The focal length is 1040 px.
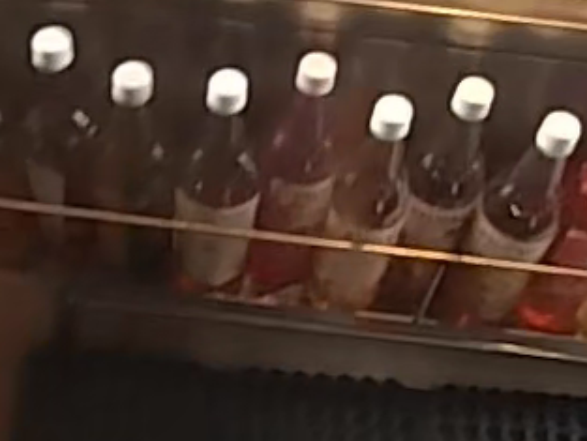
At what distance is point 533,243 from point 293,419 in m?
0.682

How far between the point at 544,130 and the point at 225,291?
0.387m

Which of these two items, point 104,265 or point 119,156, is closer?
point 119,156

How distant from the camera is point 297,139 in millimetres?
971

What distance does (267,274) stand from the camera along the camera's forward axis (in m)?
1.113

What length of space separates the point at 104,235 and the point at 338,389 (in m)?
0.669

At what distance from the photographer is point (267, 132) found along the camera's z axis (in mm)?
976

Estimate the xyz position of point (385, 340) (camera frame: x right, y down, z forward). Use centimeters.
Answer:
(14.1, 18.5, 162.6)

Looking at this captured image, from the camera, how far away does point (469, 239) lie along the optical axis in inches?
39.68

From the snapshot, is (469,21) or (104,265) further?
(104,265)

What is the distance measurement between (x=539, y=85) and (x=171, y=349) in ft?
2.801

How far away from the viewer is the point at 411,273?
1.093 meters

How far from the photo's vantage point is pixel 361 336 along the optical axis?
1.629 m

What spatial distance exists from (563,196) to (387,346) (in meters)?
0.700

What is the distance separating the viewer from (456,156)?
96.8cm

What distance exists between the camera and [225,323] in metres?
1.634

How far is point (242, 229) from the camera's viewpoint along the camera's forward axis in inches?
39.48

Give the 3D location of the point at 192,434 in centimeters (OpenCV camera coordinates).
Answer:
(-15.0, 31.6, 154.3)

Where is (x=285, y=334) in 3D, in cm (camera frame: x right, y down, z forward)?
(-1.2, 17.8, 163.5)

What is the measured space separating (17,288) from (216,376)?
1.128 ft

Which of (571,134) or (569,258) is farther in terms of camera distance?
(569,258)
